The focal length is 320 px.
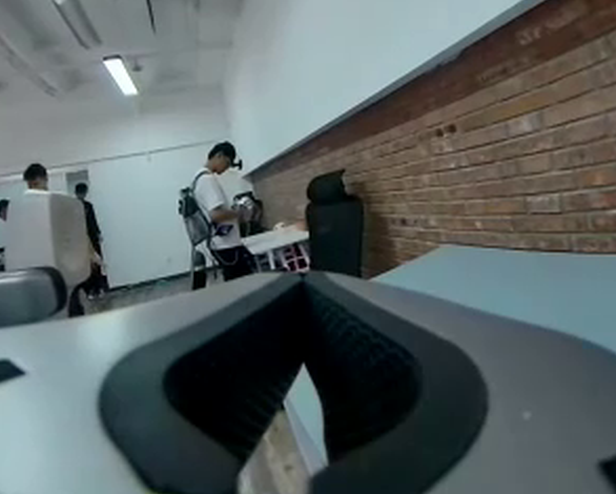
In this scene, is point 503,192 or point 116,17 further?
point 116,17

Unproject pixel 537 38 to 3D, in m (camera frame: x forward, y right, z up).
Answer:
(0.598, 0.623, 0.491)

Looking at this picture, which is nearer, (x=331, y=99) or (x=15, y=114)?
(x=331, y=99)

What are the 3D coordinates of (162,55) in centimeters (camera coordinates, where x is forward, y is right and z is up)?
(342.1, -198.0, 237.2)

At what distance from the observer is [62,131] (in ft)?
13.515

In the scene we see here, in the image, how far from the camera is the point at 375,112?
1.412 metres

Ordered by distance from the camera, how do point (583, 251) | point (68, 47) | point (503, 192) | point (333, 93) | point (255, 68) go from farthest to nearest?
point (68, 47), point (255, 68), point (333, 93), point (503, 192), point (583, 251)

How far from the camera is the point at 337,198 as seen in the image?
173.5 cm

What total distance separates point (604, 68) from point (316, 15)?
1.347 m

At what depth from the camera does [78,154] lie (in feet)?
13.988

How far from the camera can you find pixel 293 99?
6.503ft

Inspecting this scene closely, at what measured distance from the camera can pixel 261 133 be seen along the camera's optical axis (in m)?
3.066

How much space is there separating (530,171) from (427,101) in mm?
475

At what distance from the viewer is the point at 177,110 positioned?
4.547m

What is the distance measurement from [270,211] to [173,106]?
2397mm

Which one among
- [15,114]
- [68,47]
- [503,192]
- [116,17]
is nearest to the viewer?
[503,192]

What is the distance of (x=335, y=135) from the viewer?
1.884m

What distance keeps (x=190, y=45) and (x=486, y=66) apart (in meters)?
3.825

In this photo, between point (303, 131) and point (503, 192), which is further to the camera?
point (303, 131)

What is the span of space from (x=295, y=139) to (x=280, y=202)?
4.983ft

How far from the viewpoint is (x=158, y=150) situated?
4578 mm

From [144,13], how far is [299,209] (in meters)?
2.252

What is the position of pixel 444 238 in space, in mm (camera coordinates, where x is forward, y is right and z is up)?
(1282, 556, 12)
